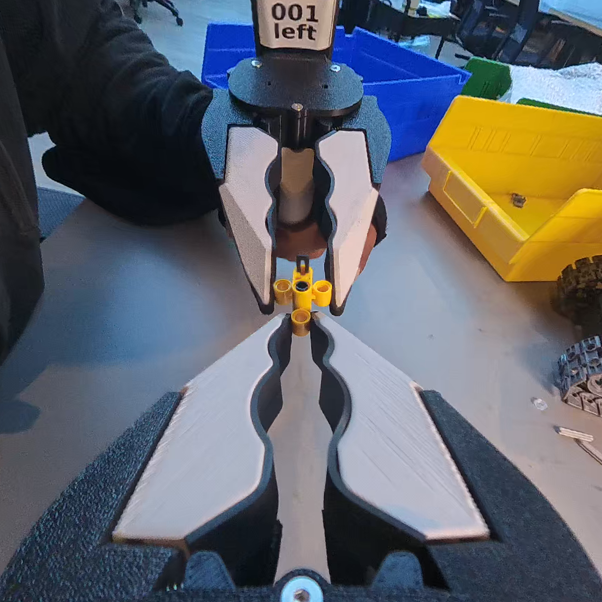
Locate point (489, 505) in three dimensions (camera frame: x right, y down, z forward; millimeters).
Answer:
(34, 37, 63)

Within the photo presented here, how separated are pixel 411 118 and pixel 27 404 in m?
0.52

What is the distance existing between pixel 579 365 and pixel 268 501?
28.6 cm

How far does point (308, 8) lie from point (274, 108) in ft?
0.17

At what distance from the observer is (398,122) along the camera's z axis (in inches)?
20.23

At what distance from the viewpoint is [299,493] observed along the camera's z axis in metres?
0.19

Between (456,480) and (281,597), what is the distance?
1.56 inches

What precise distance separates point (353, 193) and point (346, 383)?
0.11 m

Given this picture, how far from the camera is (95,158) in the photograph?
37.1cm

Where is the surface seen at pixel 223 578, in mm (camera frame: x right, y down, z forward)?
(-12, 42, 52)

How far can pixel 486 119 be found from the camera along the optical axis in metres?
0.48

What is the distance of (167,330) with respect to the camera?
0.26 metres

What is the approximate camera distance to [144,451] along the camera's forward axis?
7.5 cm

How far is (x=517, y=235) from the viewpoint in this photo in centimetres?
34.9

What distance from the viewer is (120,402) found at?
0.21 m

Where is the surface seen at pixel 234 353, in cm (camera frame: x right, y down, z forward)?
(-1.9, 1.6, 10.9)

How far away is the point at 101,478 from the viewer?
0.07 meters
